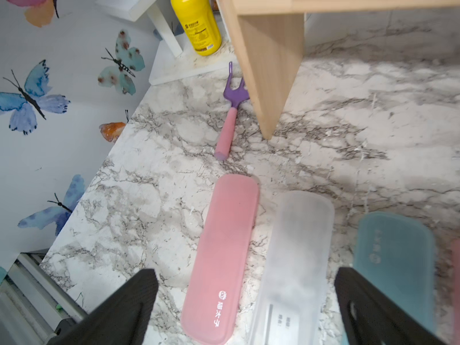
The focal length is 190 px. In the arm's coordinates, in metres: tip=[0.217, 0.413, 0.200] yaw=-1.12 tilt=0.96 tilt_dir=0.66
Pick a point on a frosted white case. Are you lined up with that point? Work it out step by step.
Frosted white case: at (293, 288)
Going straight down, the gripper lands at: (280, 278)
Error right in the image: about 0.015 m
Error up in the image: about -0.011 m
Image right, in the arm's axes = (cos(yaw), sin(yaw)) = (cos(-1.12), sin(-1.12)) = (0.436, -0.900)
Image up, in the arm's axes = (-sin(yaw), cos(yaw)) = (0.900, 0.436)
Move = error right * image right + error up * image up = 0.015 * (0.436, -0.900) + (-0.011) * (0.900, 0.436) = (-0.003, -0.018) m
New position = tip + move = (0.217, 0.413) + (-0.003, -0.018) = (0.214, 0.395) m
Length of the move = sqrt((-0.003)^2 + (-0.018)^2) = 0.018 m
Lined up (within 0.02 m)? 0.018 < 0.02, so yes
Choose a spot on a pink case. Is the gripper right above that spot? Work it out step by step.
Pink case: at (211, 304)
Going straight down, the gripper lands at: (280, 278)
Error right in the image: about -0.100 m
Error up in the image: about -0.033 m
Image right, in the arm's axes = (cos(yaw), sin(yaw)) = (cos(-1.12), sin(-1.12)) = (0.436, -0.900)
Image up, in the arm's axes = (-sin(yaw), cos(yaw)) = (0.900, 0.436)
Move = error right * image right + error up * image up = -0.100 * (0.436, -0.900) + (-0.033) * (0.900, 0.436) = (-0.073, 0.076) m
New position = tip + move = (0.217, 0.413) + (-0.073, 0.076) = (0.144, 0.489) m
Length of the move = sqrt((-0.073)^2 + 0.076^2) = 0.105 m
Lined up (within 0.02 m)? 0.105 >= 0.02, so no
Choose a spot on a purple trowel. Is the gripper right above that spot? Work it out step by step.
Purple trowel: at (237, 95)
Going straight down, the gripper lands at: (280, 278)
Error right in the image: about -0.062 m
Error up in the image: about 0.317 m
Image right, in the arm's axes = (cos(yaw), sin(yaw)) = (cos(-1.12), sin(-1.12)) = (0.436, -0.900)
Image up, in the arm's axes = (-sin(yaw), cos(yaw)) = (0.900, 0.436)
Move = error right * image right + error up * image up = -0.062 * (0.436, -0.900) + 0.317 * (0.900, 0.436) = (0.258, 0.194) m
New position = tip + move = (0.217, 0.413) + (0.258, 0.194) = (0.475, 0.607) m
Length of the move = sqrt(0.258^2 + 0.194^2) = 0.323 m
Lined up (within 0.02 m)? 0.323 >= 0.02, so no
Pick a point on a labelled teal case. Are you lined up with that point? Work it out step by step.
Labelled teal case: at (395, 245)
Going straight down, the gripper lands at: (280, 278)
Error right in the image: about 0.136 m
Error up in the image: about 0.034 m
Image right, in the arm's axes = (cos(yaw), sin(yaw)) = (cos(-1.12), sin(-1.12)) = (0.436, -0.900)
Image up, in the arm's axes = (-sin(yaw), cos(yaw)) = (0.900, 0.436)
Move = error right * image right + error up * image up = 0.136 * (0.436, -0.900) + 0.034 * (0.900, 0.436) = (0.090, -0.108) m
New position = tip + move = (0.217, 0.413) + (0.090, -0.108) = (0.307, 0.305) m
Length of the move = sqrt(0.090^2 + (-0.108)^2) = 0.141 m
Lined up (within 0.02 m)? 0.141 >= 0.02, so no
